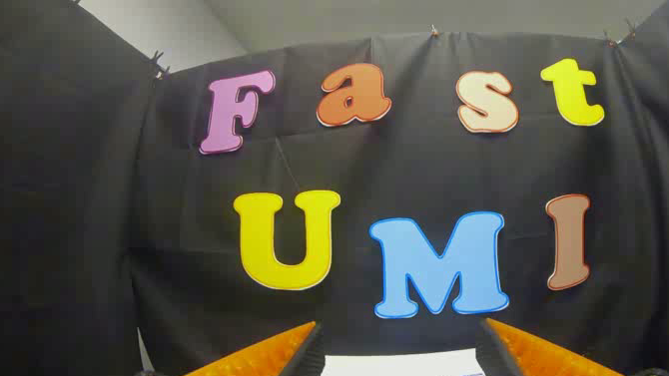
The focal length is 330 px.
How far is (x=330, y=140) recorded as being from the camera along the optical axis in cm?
92.9

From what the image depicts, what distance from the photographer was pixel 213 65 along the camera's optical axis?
1134mm

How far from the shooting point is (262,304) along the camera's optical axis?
0.844 m

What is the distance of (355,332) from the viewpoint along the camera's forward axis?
0.776 meters

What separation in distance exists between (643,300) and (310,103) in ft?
4.060

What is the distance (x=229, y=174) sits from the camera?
0.965 metres

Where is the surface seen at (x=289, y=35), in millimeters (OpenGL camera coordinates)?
(-446, 1461, -2480)

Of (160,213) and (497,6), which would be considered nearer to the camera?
(160,213)

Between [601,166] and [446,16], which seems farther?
[446,16]

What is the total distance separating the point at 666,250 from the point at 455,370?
730mm

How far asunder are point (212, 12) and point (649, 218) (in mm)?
2949

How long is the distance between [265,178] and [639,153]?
1.140m

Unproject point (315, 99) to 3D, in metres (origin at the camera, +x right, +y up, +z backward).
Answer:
(-0.069, 0.314, -0.986)

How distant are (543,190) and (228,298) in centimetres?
94.8

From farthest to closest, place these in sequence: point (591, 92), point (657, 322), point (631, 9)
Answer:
point (631, 9)
point (591, 92)
point (657, 322)

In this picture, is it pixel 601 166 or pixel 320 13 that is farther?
pixel 320 13

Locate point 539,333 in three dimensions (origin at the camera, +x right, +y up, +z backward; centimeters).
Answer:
(52.4, -45.3, -66.3)

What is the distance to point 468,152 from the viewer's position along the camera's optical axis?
0.824 m

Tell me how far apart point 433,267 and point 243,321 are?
1.849 ft

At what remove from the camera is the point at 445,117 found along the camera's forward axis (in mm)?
869

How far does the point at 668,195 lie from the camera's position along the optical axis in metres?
0.563

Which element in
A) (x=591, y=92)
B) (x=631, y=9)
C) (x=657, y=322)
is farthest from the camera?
(x=631, y=9)

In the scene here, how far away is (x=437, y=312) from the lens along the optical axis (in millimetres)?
737
